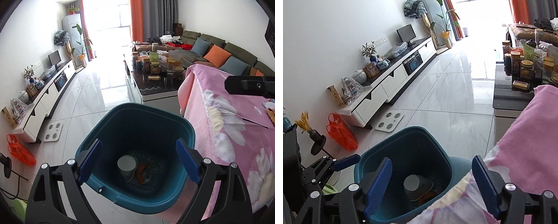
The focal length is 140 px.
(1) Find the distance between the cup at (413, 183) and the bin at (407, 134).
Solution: 0.14 metres
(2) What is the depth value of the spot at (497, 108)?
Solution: 0.63 metres
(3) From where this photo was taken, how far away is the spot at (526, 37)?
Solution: 1.34 metres
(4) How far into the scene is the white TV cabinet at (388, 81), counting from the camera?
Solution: 1.75 metres
